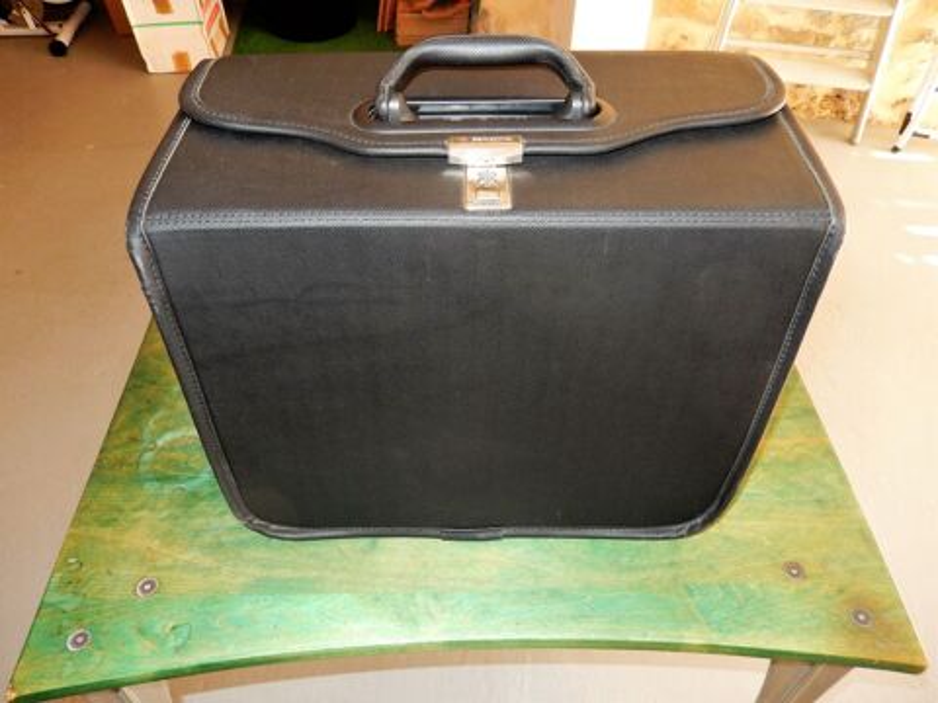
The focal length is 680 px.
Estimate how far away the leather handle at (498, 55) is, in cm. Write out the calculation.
Endpoints: (375, 93), (596, 90)
True size ≈ 16.0 cm
Apparent size = √((596 - 375)² + (93 - 90)²) = 221 px
Distance from the camera = focal length · true size / apparent size = 680 · 16.0 / 221 = 49.2 cm
